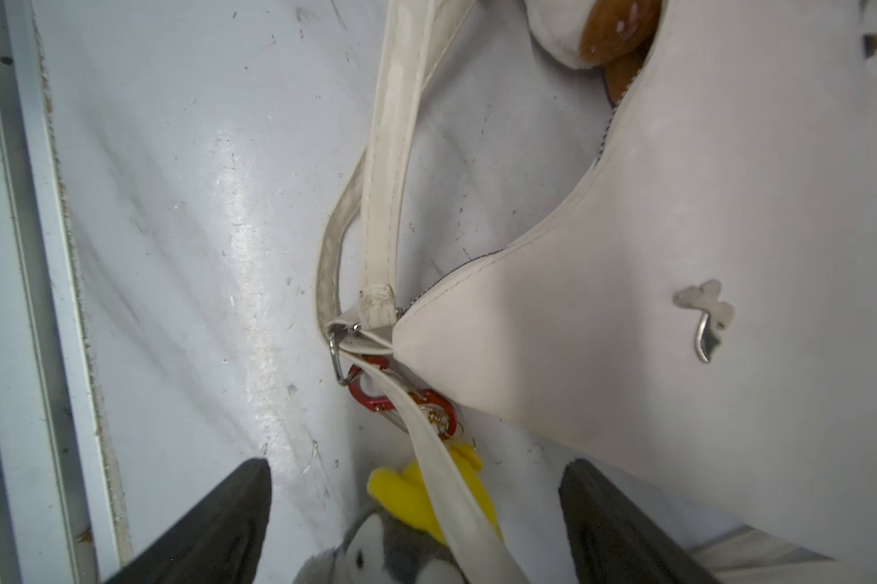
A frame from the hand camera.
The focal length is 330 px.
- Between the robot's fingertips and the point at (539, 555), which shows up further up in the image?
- the robot's fingertips
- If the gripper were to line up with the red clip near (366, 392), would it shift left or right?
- left
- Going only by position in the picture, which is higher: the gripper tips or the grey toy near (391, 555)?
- the gripper tips
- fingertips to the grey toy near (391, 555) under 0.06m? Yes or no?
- yes
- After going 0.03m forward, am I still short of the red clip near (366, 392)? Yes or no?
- yes
